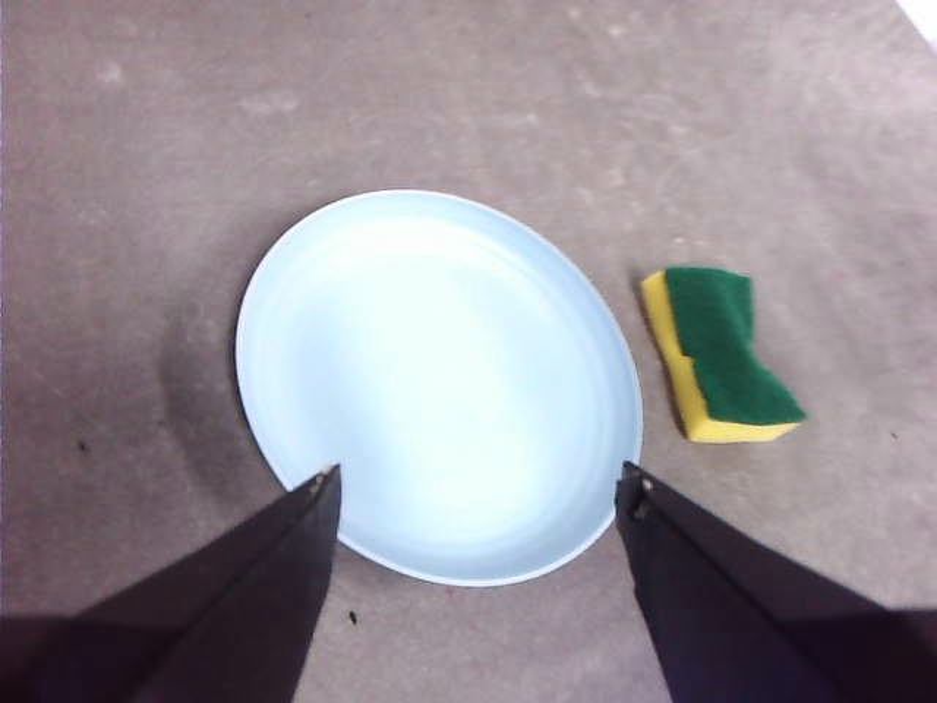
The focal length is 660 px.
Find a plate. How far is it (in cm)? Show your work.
Pixel: (438, 384)
Edge pixels: (281, 235), (599, 537)
Apparent size = √((599 − 281)² + (537 − 235)²) = 439 px
Real size ≈ 21.0 cm
Depth = focal length × real size ÷ apparent size = 660 × 21.0 ÷ 439 = 31.6 cm
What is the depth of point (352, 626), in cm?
27.4
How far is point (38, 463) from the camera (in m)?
0.255
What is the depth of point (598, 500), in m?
0.334
